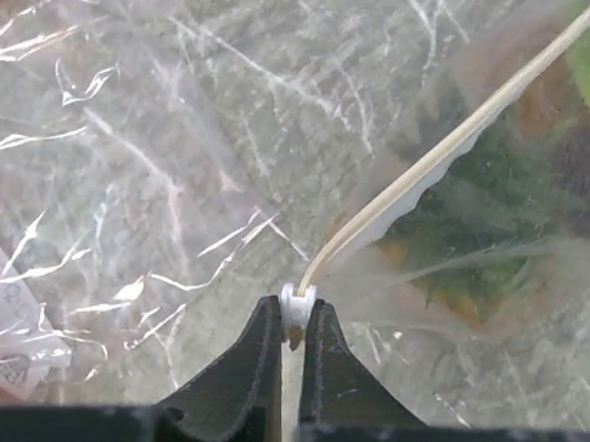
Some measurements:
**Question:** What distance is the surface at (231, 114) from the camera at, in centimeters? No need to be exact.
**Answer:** 43

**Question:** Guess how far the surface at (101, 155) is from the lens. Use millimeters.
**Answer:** 422

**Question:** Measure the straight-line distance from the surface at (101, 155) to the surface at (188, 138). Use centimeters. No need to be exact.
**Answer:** 7

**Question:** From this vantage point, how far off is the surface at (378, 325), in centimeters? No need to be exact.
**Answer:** 38

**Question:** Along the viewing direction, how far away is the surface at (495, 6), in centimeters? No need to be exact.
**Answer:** 44

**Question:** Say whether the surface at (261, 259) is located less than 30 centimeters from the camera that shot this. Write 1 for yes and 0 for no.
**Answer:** 0

